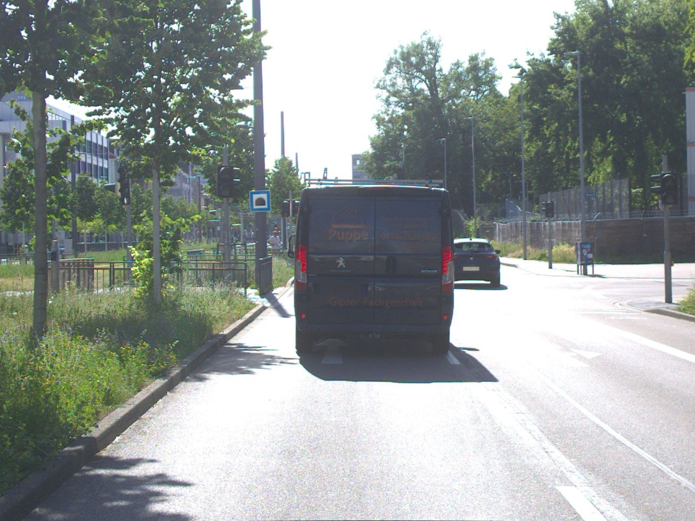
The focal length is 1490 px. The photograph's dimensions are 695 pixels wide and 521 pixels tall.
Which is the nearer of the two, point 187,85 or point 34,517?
point 34,517

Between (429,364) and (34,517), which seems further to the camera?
(429,364)

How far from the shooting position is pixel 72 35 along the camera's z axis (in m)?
15.5

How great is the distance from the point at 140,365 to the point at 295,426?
3198 mm

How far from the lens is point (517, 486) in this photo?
916cm

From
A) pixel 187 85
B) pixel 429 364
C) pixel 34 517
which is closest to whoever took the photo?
pixel 34 517

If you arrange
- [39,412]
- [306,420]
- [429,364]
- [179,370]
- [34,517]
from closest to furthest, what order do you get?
[34,517] → [39,412] → [306,420] → [179,370] → [429,364]

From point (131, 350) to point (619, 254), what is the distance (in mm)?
57152

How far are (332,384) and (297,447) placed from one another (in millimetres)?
4625

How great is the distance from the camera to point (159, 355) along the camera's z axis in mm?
14981

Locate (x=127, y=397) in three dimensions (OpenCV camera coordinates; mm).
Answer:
(-1830, 1129, 12397)

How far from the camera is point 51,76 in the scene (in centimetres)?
1516

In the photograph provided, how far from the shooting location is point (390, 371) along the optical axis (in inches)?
664

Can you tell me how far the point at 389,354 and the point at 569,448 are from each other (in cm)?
851

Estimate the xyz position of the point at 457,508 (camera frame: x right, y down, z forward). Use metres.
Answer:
(0.62, 1.39, 8.40)

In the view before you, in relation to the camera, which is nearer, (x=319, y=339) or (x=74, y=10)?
(x=74, y=10)

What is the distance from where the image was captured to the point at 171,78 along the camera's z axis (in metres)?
25.5

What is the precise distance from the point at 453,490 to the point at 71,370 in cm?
581

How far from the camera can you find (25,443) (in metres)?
9.36

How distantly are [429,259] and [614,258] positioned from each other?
53424 mm

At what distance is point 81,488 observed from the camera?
8942mm

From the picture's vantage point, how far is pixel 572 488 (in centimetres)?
905

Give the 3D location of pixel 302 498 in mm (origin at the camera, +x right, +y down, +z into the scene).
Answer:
(-256, 1367, 8619)
